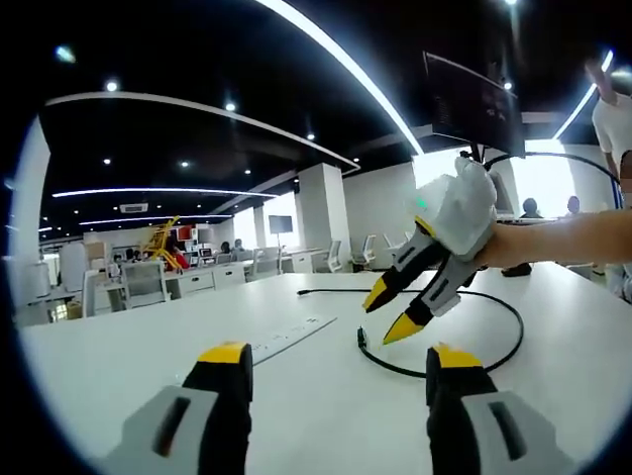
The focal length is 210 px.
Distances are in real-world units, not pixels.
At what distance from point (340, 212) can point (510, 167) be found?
4.05 meters

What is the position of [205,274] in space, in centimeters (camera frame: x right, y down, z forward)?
(-117.7, 37.5, 201.8)

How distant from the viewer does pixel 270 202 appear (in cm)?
650.7

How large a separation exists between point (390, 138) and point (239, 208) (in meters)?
4.87

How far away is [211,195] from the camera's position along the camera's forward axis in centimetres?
548.9

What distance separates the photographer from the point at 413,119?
118.36 inches

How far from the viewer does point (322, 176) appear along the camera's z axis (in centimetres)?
441.9

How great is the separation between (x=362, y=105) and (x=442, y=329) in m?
3.37

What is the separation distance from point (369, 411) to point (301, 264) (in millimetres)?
3061

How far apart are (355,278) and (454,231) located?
0.64 m

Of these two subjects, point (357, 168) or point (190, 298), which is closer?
point (190, 298)

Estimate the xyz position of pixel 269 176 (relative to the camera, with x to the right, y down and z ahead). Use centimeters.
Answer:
(-125.2, -160.6, 537.8)

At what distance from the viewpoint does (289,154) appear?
14.169 ft

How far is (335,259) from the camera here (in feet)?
12.45

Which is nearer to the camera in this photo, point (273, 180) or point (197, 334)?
point (197, 334)

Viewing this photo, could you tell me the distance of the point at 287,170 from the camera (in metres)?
5.18

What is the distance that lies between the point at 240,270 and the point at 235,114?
6.597 feet

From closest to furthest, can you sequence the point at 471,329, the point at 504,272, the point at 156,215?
the point at 471,329 → the point at 504,272 → the point at 156,215

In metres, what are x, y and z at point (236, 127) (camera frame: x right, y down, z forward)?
(-1.333, -1.793, 3.003)

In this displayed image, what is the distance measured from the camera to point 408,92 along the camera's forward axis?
2.31 meters

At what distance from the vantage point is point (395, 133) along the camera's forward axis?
363.6cm

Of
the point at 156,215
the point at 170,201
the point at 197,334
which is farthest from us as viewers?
the point at 156,215

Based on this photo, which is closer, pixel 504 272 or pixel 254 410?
pixel 254 410
